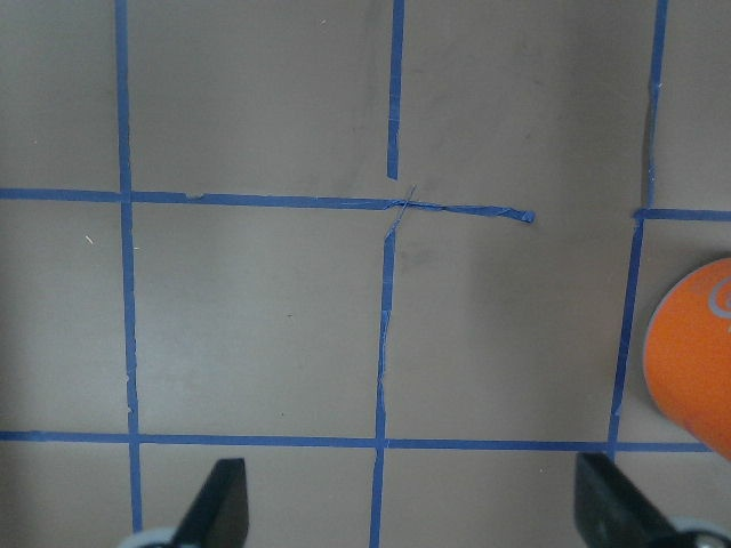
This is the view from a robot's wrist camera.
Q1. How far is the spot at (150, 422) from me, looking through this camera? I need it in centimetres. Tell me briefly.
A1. The distance from the camera to the spot at (150, 422) is 52.2 centimetres.

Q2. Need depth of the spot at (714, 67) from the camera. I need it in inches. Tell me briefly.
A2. Measured from the camera, the spot at (714, 67) is 19.0 inches away.

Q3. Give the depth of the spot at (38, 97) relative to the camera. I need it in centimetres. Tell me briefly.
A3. The distance between the lens and the spot at (38, 97) is 46.9 centimetres.

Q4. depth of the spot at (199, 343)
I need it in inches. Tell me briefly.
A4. The depth of the spot at (199, 343) is 20.1 inches.

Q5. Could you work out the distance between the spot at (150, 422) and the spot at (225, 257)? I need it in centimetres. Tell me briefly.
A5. The distance separating the spot at (150, 422) and the spot at (225, 257) is roughly 18.3 centimetres.

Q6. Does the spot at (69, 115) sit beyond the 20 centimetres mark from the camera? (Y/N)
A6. Y

